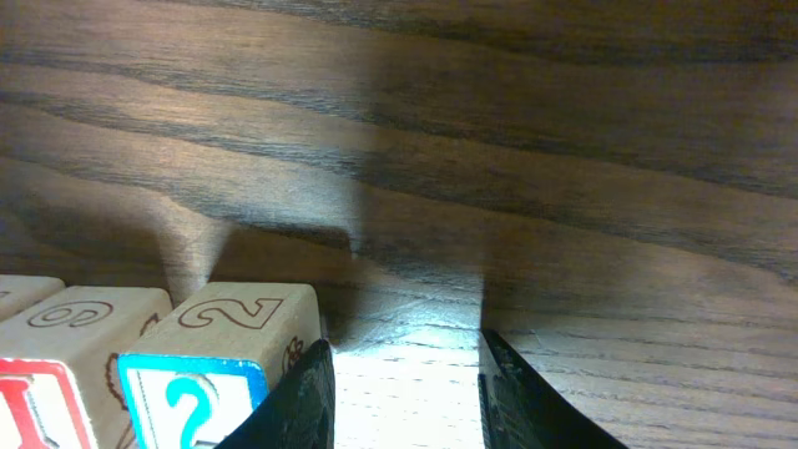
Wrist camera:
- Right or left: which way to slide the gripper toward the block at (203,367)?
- left
